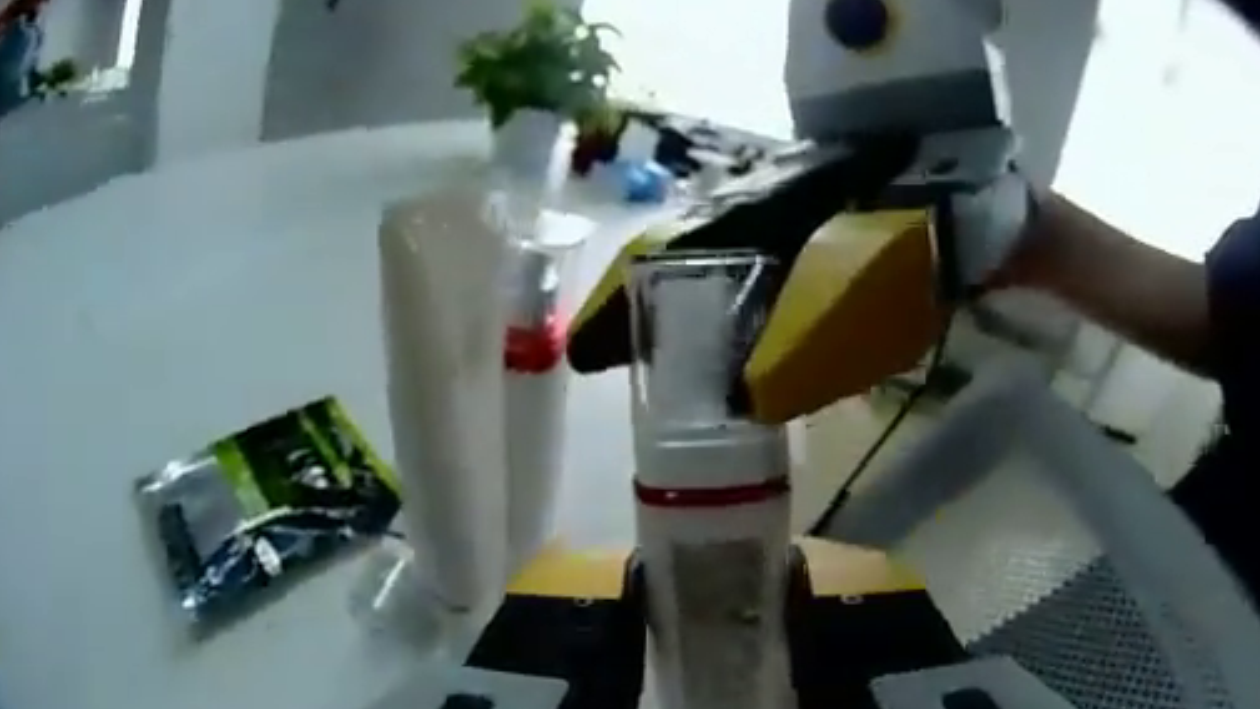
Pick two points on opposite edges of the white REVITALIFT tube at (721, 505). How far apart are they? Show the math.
Actual size ≈ 2.6 cm
Edge pixels: (638, 509), (790, 503)
Apparent size = √((790 - 638)² + (509 - 503)²) = 152 px
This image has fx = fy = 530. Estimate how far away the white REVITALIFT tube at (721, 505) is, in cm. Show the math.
Distance from the camera = focal length · actual size / apparent size = 530 · 2.6 / 152 = 9.1 cm
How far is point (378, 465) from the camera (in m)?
0.251
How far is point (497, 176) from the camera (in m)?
0.900
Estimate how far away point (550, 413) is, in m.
0.190
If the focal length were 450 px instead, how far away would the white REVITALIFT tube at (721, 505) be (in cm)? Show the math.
Distance from the camera = focal length · actual size / apparent size = 450 · 2.6 / 152 = 7.7 cm
